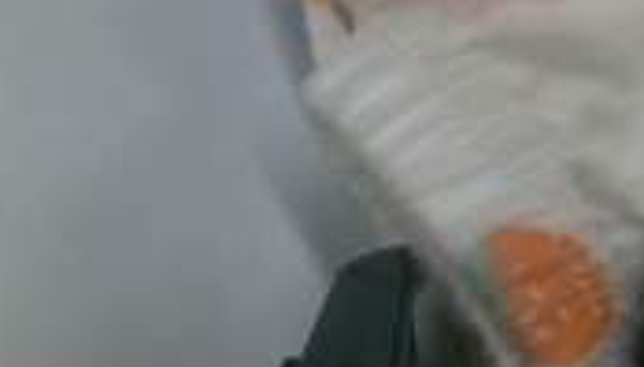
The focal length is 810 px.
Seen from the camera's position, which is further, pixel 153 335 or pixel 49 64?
pixel 49 64

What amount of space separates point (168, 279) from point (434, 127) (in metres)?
0.051

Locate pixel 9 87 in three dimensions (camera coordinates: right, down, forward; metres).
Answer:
(-0.045, -0.014, 0.131)

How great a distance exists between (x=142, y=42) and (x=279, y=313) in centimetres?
5.0

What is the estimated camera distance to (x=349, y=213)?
119 millimetres

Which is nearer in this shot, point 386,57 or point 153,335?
point 386,57

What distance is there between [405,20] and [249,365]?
51mm

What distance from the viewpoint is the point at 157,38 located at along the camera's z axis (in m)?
0.134

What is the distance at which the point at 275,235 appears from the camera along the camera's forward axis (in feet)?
0.387

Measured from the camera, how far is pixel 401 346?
0.076 metres

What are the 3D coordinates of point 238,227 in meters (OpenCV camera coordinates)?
(-0.011, 0.007, 0.119)

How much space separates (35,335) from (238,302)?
0.087 ft

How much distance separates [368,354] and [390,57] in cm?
3.2

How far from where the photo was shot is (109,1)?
0.138 meters

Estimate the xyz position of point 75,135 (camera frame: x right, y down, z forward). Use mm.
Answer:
(-35, -7, 127)

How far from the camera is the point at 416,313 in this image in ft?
0.319

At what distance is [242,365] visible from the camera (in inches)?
4.31

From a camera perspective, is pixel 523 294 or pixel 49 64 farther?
pixel 49 64

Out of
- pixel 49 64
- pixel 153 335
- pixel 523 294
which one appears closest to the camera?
pixel 523 294

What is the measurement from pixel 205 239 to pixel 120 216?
1.2cm

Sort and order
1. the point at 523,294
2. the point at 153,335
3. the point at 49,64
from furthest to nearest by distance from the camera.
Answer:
the point at 49,64 > the point at 153,335 > the point at 523,294

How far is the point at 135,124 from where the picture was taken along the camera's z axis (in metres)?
0.127

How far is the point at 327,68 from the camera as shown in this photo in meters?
0.088
